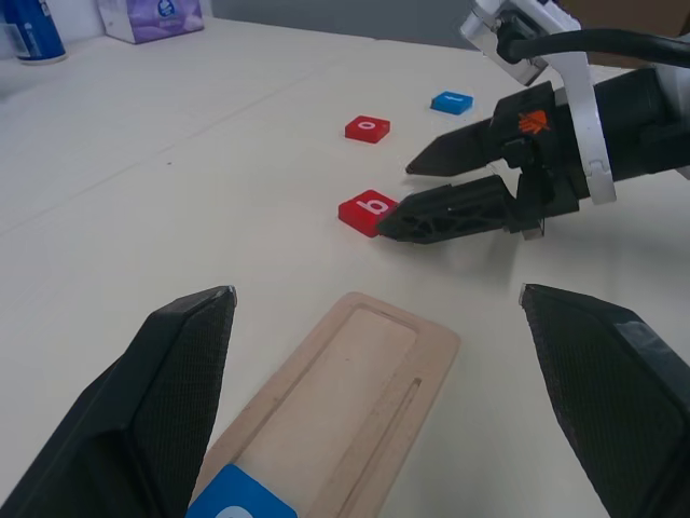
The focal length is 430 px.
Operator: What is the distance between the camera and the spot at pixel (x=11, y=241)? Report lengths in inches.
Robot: about 10.0 inches
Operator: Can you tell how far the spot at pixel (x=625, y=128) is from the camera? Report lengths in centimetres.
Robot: about 17.8 centimetres
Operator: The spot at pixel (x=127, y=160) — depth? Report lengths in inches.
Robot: about 13.0 inches
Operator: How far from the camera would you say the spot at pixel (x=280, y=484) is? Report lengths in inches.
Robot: about 5.6 inches
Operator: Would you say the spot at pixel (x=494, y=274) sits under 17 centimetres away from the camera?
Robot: nope
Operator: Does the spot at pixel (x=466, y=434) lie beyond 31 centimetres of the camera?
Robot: nope
